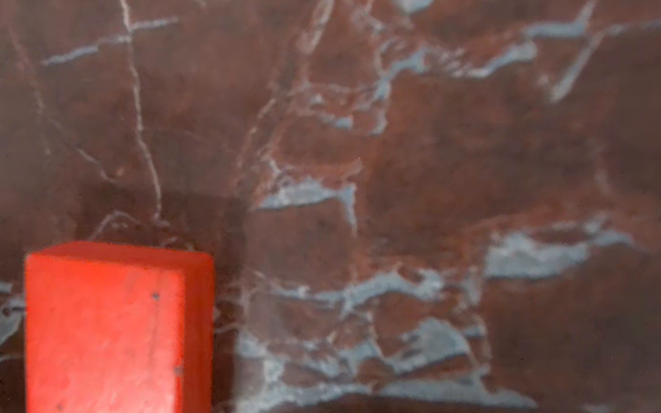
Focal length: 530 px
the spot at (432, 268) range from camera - 9 centimeters.
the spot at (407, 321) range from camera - 9 centimeters.
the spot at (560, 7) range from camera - 8 centimeters.
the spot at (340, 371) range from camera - 9 centimeters.
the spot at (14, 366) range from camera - 10 centimeters.
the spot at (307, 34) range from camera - 9 centimeters.
